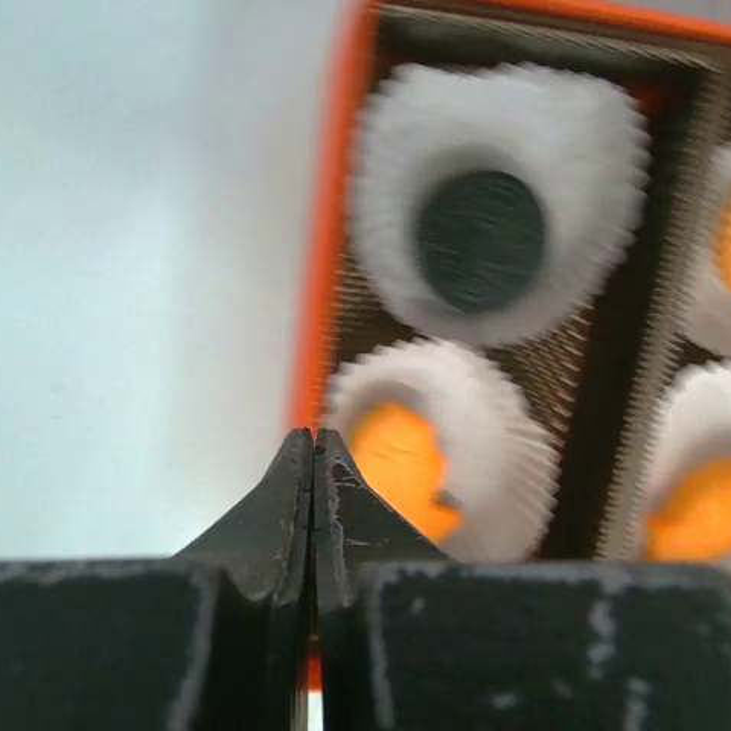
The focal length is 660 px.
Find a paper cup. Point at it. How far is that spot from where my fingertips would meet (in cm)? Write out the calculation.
Where the fingertips would meet: at (314, 446), depth: about 14.9 cm
Paper cup: at (500, 166), depth: about 21.2 cm
Ahead = object depth - fingertip depth = 21.2 - 14.9 = 6.3 cm
Right of the fingertips: about 6.0 cm
Down from the fingertips: about -8.3 cm
Straight-line distance = sqrt(ahead^2 + right^2 + down^2) = sqrt(6.3^2 + 6.0^2 + (-8.3)^2) = 12.0 cm
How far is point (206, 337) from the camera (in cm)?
22.9
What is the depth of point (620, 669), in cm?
3.0
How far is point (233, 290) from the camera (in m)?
0.226
